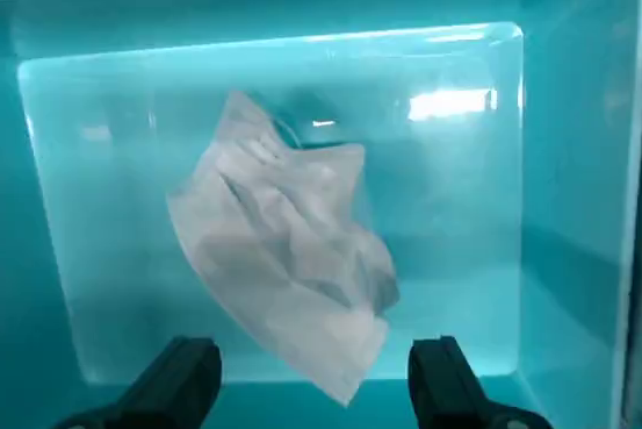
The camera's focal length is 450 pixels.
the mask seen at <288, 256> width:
140 mm
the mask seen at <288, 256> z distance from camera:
253 mm
